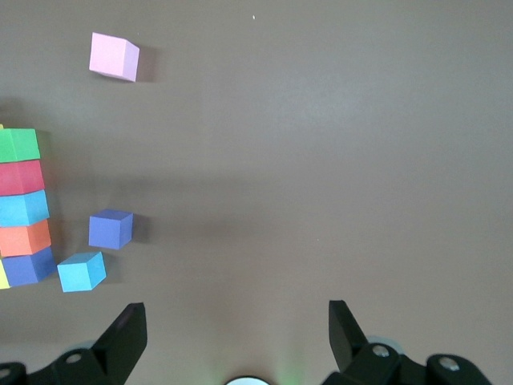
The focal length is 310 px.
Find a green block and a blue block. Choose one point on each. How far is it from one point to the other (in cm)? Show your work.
Green block: pixel (18, 142), depth ~ 58.0 cm
Blue block: pixel (109, 224), depth ~ 59.4 cm
Gap in the image plane ~ 22.9 cm
Depth gap = 59.4 - 58.0 = 1.4 cm
Straight-line distance = sqrt(gap in the image plane**2 + depth gap**2) = sqrt(22.9**2 + 1.4**2) = 22.9 cm
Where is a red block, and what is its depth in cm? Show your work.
Location: (20, 176)
Edge pixels: (19, 162), (22, 193)
Span in the image = sqrt((22 - 19)**2 + (193 - 162)**2) = 31 px
True span ~ 5.9 cm
Depth = focal length * true span / span in the image = 310 * 5.9 / 31 = 59.0 cm
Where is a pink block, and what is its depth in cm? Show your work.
Location: (115, 56)
Edge pixels: (109, 76), (117, 38)
Span in the image = sqrt((117 - 109)**2 + (76 - 38)**2) = 39 px
True span ~ 6.6 cm
Depth = focal length * true span / span in the image = 310 * 6.6 / 39 = 52.5 cm
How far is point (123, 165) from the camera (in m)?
0.632
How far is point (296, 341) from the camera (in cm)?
70.1
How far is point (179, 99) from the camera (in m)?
0.605
